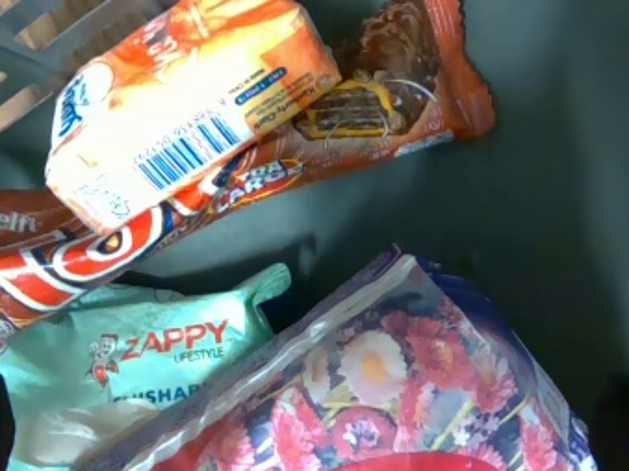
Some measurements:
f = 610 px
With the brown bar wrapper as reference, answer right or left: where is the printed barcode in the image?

right

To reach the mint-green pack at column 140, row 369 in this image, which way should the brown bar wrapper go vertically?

down

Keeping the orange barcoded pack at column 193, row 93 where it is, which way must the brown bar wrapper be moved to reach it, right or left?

right

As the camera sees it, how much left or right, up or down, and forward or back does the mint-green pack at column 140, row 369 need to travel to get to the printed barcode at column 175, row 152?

1.5 cm to the right; 6.1 cm up; 2.1 cm back

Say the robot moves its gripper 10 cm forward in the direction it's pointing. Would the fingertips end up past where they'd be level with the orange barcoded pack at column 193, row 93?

yes

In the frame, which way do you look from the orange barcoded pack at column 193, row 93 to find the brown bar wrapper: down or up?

down

